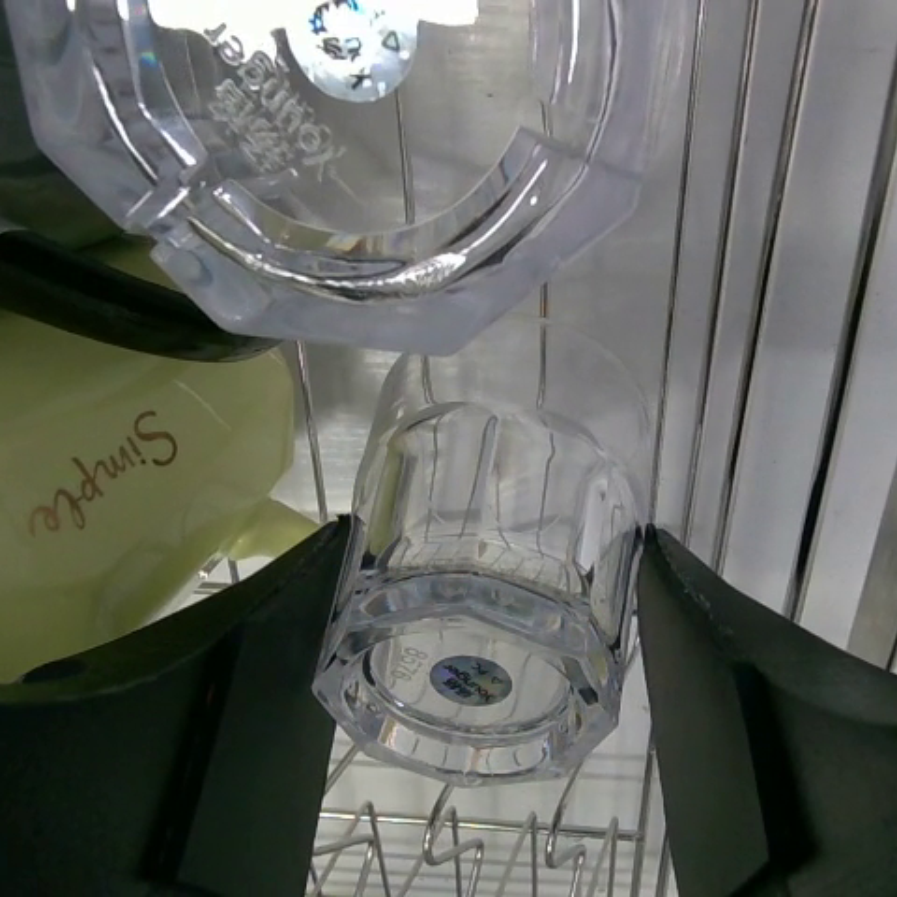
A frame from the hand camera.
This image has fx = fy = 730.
the cup seen at 475,664 span across:
51 millimeters
the cup seen at 475,664 z-depth:
122 millimeters
